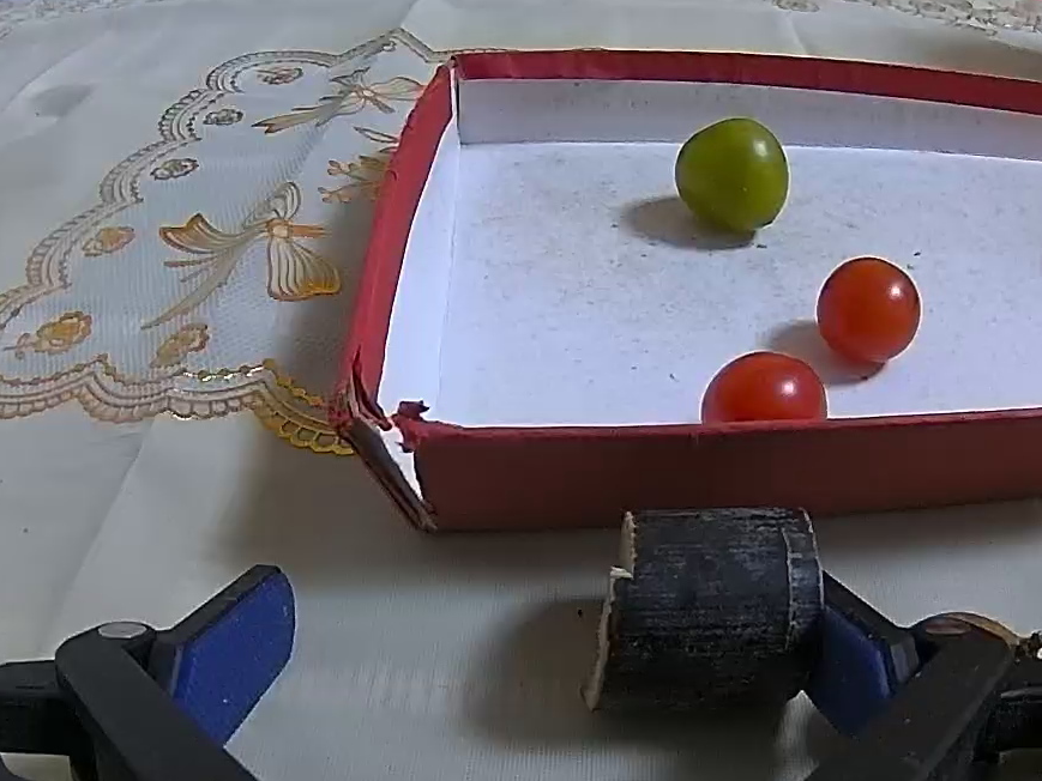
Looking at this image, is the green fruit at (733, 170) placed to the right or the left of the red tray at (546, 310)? right
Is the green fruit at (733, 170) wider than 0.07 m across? no
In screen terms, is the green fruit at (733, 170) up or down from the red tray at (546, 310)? up
